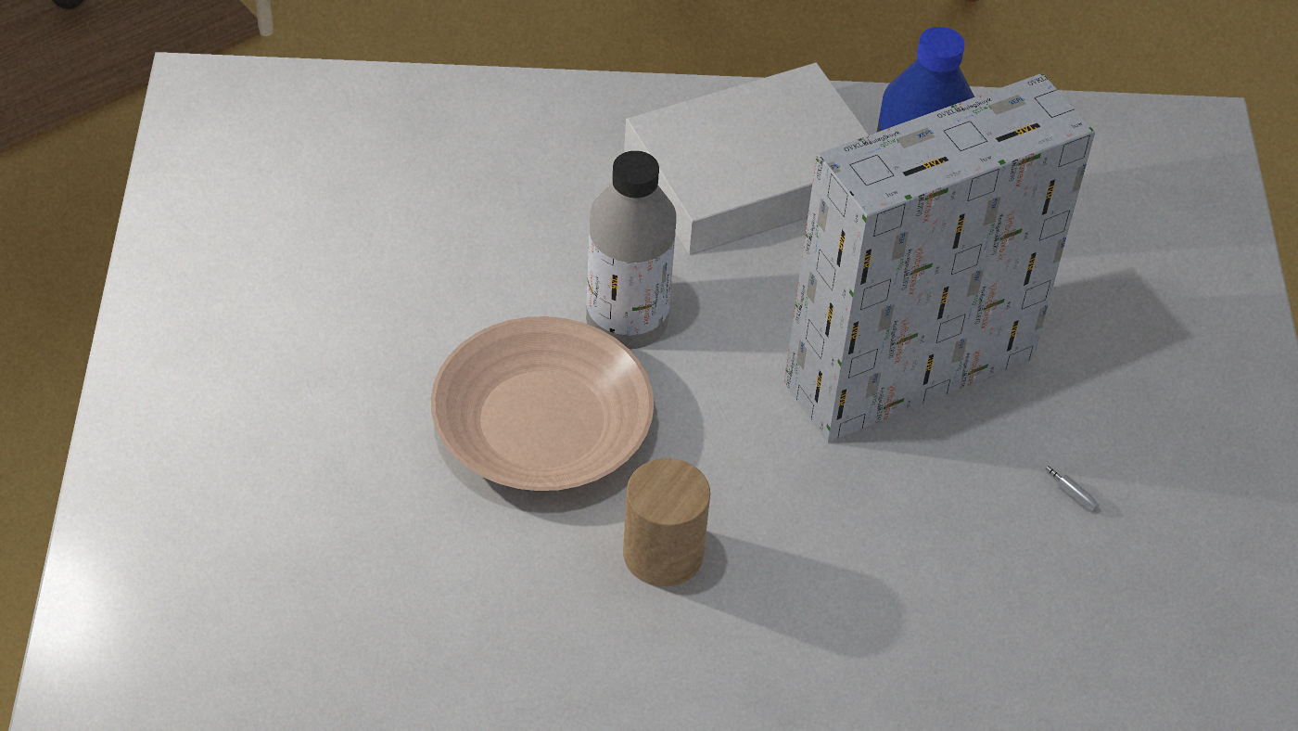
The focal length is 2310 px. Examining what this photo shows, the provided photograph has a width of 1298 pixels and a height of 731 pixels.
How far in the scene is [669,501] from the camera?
1.421 metres

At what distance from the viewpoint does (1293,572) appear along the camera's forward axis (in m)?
1.490

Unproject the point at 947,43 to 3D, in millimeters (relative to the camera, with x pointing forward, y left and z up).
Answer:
(1520, -196, 212)

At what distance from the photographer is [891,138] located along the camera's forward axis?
55.56 inches

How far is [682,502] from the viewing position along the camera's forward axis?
142.1cm

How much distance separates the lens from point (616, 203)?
1.497m

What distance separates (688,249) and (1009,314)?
24.1 cm

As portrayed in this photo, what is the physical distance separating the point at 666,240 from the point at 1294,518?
1.482 feet

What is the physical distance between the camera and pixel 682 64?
2.793 meters

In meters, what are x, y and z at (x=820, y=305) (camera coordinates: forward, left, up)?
(1.472, -0.110, 0.038)

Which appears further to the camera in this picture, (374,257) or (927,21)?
(927,21)

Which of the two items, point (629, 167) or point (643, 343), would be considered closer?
point (629, 167)

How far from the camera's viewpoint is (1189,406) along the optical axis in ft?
5.165

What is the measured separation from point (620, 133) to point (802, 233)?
0.163 m

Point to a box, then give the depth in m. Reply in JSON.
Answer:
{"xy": [744, 153], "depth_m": 1.659}

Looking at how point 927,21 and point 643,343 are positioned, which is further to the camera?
point 927,21

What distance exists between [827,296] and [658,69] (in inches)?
53.85

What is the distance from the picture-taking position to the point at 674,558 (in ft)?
4.717
